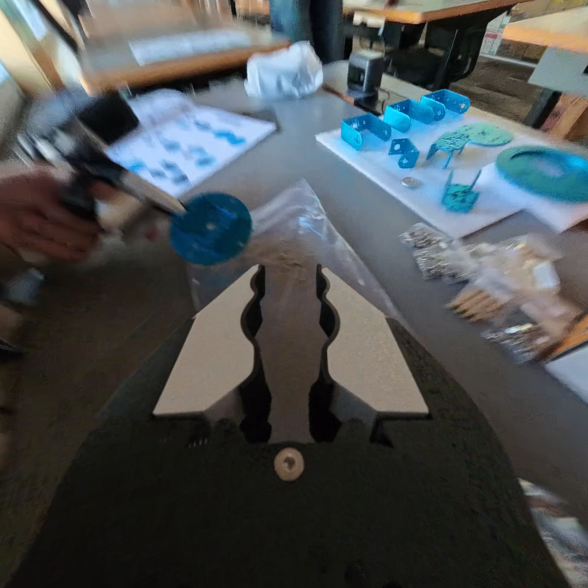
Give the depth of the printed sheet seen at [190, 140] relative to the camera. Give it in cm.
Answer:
46.7 cm
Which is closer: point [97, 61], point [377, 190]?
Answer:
point [377, 190]
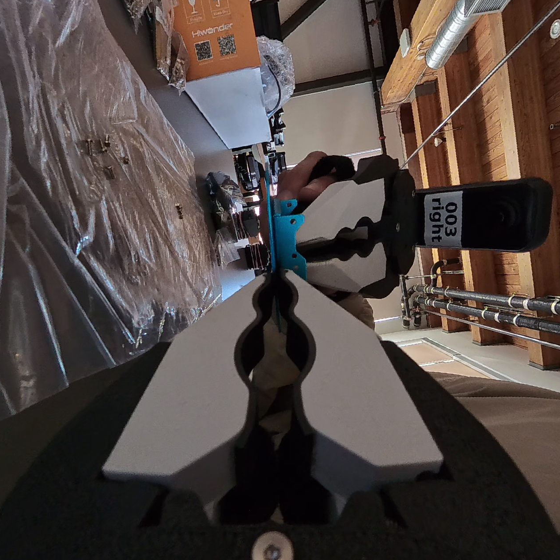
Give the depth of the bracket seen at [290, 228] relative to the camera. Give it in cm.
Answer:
14.4 cm
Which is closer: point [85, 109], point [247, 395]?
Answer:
point [247, 395]
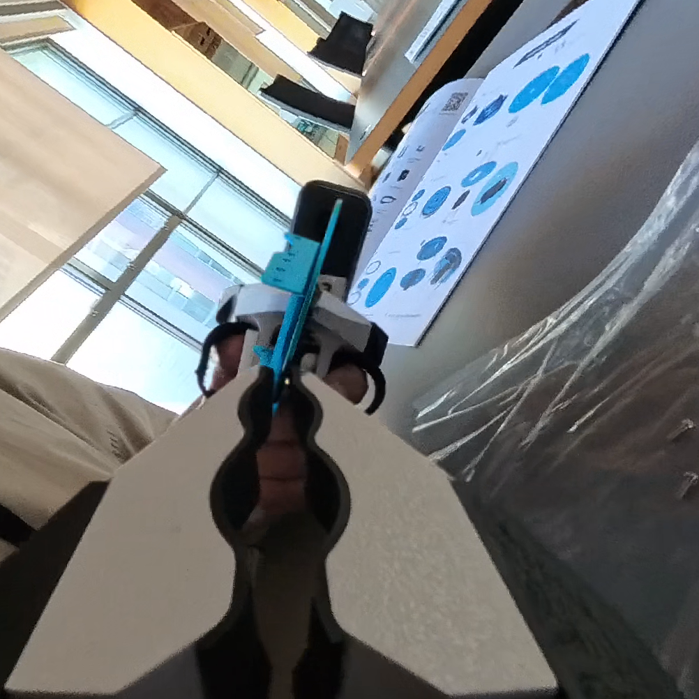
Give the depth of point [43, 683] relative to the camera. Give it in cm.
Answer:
5.6 cm
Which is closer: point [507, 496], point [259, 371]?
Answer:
point [259, 371]
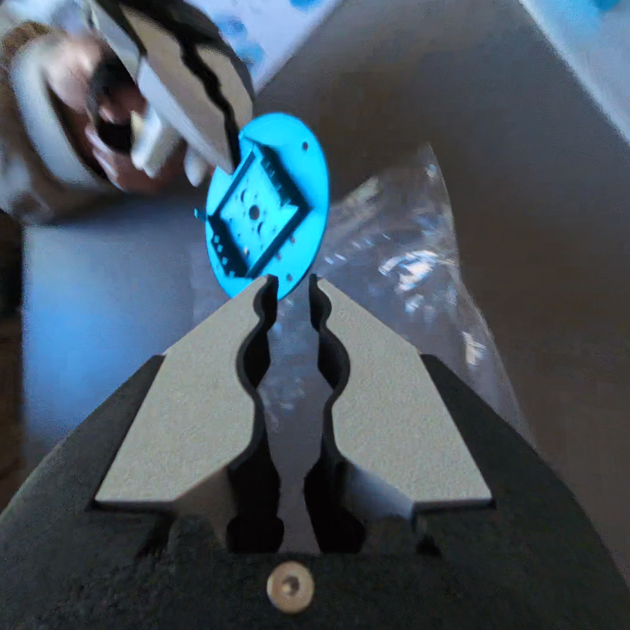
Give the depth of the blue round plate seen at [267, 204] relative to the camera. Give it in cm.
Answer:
16.1 cm
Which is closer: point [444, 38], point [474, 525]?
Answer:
point [474, 525]
